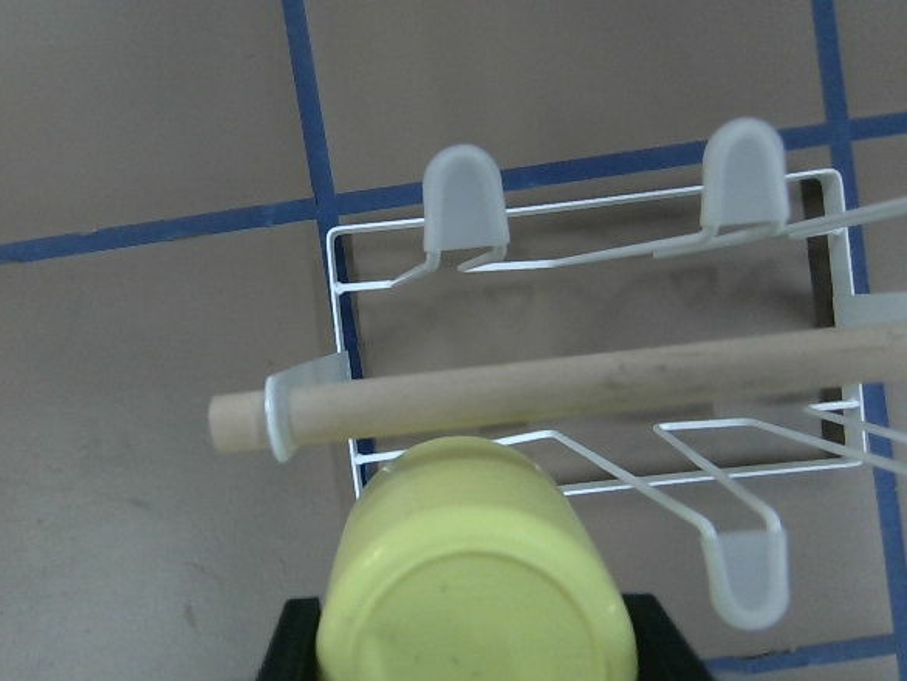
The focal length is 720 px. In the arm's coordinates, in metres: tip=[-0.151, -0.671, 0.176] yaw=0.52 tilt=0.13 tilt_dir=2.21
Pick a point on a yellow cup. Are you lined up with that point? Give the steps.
Yellow cup: pixel (475, 622)
Spot straight below the gripper: (467, 630)
Error right in the picture ~ 0.001 m
Error up in the picture ~ 0.011 m
Picture right, in the arm's axes = (cos(yaw), sin(yaw)) = (cos(0.52), sin(0.52)) = (0.868, 0.497)
Picture up, in the arm's axes = (-sin(yaw), cos(yaw)) = (-0.497, 0.868)
Move = error right * picture right + error up * picture up = 0.001 * (0.868, 0.497) + 0.011 * (-0.497, 0.868) = (-0.005, 0.010) m
New position = tip + move = (-0.151, -0.671) + (-0.005, 0.010) = (-0.156, -0.661) m
Distance to move = sqrt((-0.005)**2 + 0.010**2) = 0.011 m
Lined up (within 0.02 m)? 0.011 < 0.02, so yes
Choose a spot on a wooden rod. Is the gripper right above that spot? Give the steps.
Wooden rod: pixel (664, 378)
Spot straight below the gripper: (467, 630)
Error right in the picture ~ 0.043 m
Error up in the picture ~ 0.056 m
Picture right, in the arm's axes = (cos(yaw), sin(yaw)) = (cos(0.52), sin(0.52)) = (0.868, 0.497)
Picture up, in the arm's axes = (-sin(yaw), cos(yaw)) = (-0.497, 0.868)
Move = error right * picture right + error up * picture up = 0.043 * (0.868, 0.497) + 0.056 * (-0.497, 0.868) = (0.009, 0.070) m
New position = tip + move = (-0.151, -0.671) + (0.009, 0.070) = (-0.142, -0.601) m
Distance to move = sqrt(0.009**2 + 0.070**2) = 0.071 m
Lined up (within 0.02 m)? 0.071 >= 0.02, so no
